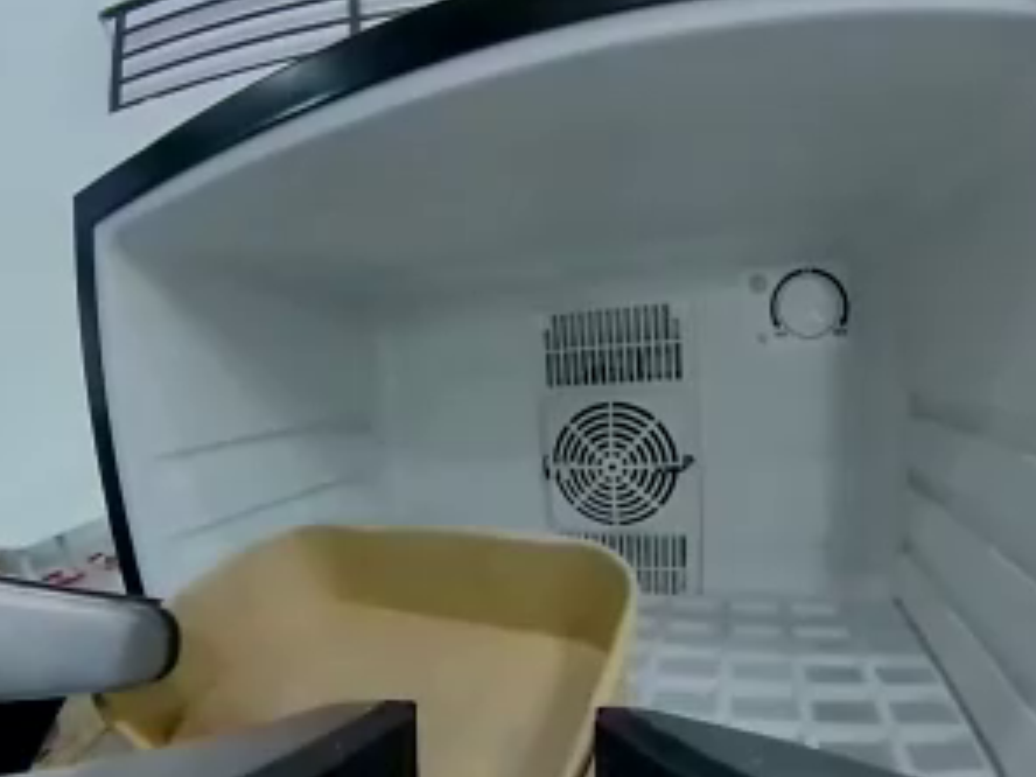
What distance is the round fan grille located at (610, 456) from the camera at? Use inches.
13.0in
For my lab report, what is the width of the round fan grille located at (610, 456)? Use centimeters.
8.3cm
